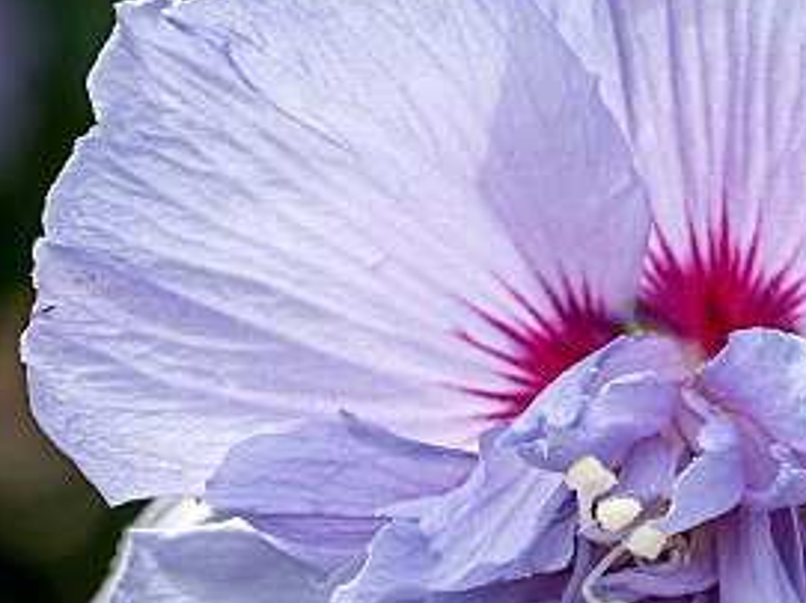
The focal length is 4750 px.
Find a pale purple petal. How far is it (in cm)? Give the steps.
Position in the image: (328, 212)
Edges: (34, 369), (584, 72)
Size in pixels = sqrt((584 - 34)**2 + (369 - 72)**2) = 625 px
Physical size ~ 4.3 cm
Distance from the camera = focal length * physical size / size in pixels = 4750 * 4.3 / 625 = 32.7 cm
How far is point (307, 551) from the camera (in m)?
0.322
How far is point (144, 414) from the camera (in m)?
0.325
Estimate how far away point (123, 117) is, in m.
0.320
